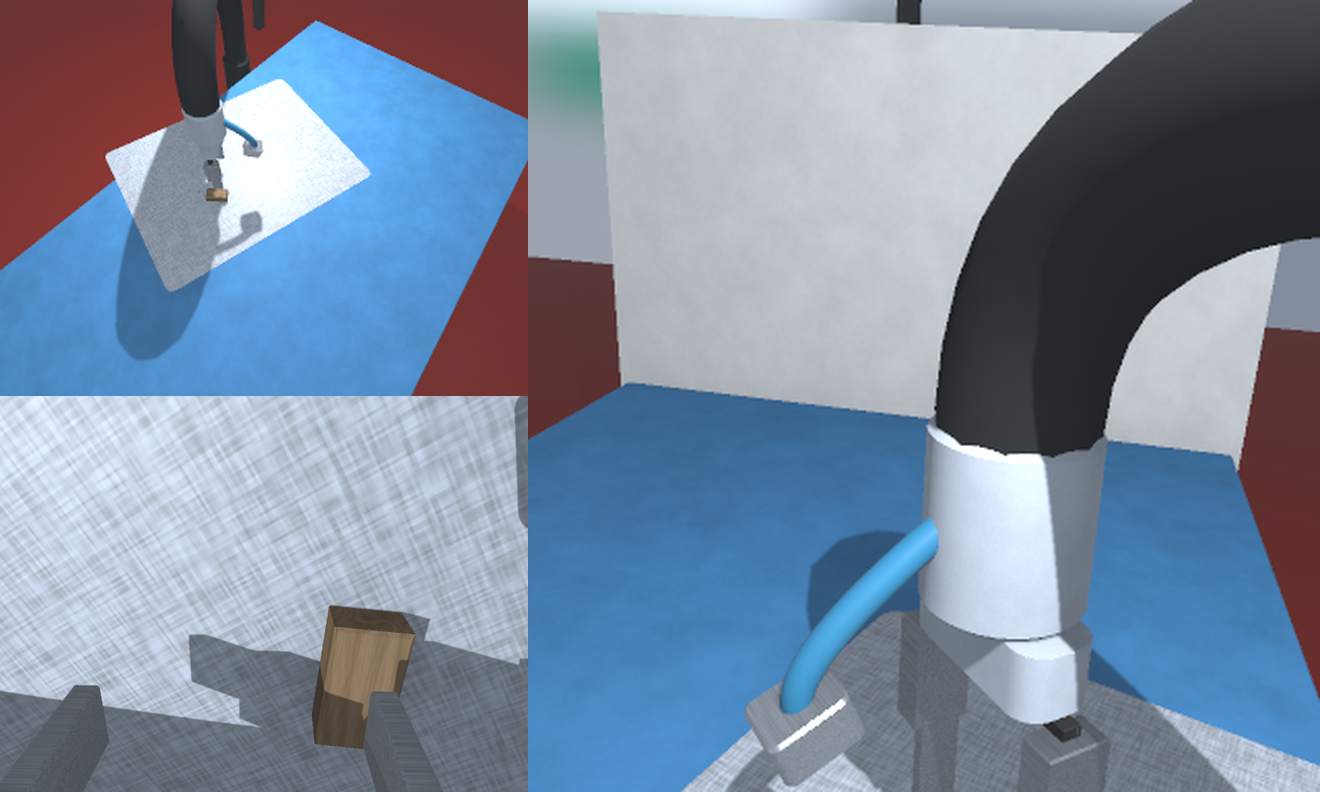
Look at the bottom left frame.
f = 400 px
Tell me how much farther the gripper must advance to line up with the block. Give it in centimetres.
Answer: 2.3 cm
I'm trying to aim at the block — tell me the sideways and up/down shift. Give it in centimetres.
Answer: 4.2 cm to the right, then 0.1 cm up
